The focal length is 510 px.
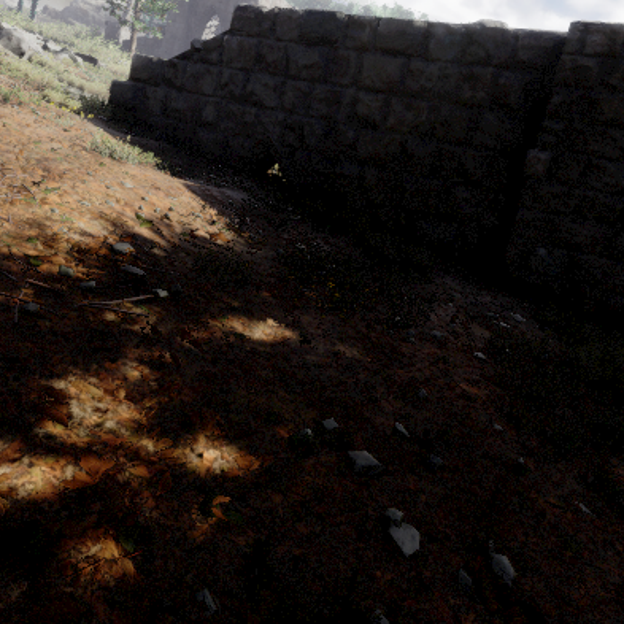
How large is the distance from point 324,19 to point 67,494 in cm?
674

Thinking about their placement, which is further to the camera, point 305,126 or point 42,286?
point 305,126

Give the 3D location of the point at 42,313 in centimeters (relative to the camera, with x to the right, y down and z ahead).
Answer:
(-112, 0, 221)

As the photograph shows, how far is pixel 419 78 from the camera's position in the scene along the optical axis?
19.9 feet

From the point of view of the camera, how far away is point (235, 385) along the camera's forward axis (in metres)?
2.35

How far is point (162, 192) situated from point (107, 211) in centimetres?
120

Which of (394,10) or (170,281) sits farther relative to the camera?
(394,10)

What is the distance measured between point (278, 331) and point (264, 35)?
18.8ft

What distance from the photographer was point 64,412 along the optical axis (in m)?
1.69

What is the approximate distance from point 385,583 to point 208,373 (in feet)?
3.74

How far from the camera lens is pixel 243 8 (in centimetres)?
706

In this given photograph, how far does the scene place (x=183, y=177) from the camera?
6181mm

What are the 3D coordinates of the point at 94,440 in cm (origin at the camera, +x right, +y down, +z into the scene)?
(-70, 41, 174)

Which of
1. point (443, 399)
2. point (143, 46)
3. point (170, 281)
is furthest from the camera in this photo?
point (143, 46)

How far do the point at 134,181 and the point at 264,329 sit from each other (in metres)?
2.36

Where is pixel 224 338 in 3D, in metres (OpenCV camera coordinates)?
(-0.44, 0.13, 2.69)

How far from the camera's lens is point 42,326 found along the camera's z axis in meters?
2.14

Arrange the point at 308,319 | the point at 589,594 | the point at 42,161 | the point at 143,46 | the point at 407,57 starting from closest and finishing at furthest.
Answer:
the point at 589,594 < the point at 308,319 < the point at 42,161 < the point at 407,57 < the point at 143,46

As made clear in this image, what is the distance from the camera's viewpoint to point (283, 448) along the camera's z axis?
2075 mm

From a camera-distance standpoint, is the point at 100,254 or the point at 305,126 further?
the point at 305,126

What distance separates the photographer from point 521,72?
5.51 metres

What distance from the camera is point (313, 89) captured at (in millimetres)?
6762

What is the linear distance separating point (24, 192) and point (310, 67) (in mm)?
4821
